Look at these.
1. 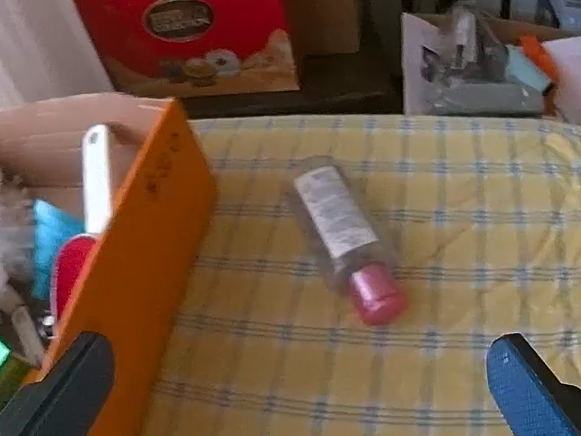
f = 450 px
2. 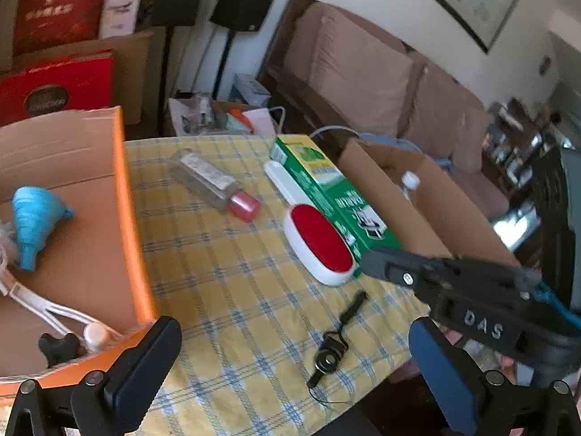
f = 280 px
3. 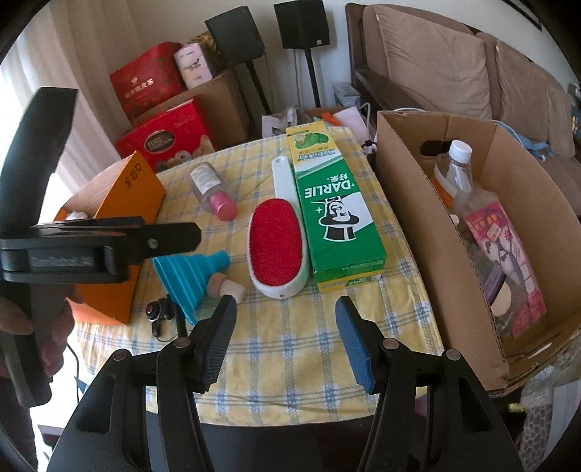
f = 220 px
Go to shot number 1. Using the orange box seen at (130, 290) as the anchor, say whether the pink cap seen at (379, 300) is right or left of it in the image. right
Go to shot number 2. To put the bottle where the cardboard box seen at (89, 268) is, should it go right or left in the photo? left
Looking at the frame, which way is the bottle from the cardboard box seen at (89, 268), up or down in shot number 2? up
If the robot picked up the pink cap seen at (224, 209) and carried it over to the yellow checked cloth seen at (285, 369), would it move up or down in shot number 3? down
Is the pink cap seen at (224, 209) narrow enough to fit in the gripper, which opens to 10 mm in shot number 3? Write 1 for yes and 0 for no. 0
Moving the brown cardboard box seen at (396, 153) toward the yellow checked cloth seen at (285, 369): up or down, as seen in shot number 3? down
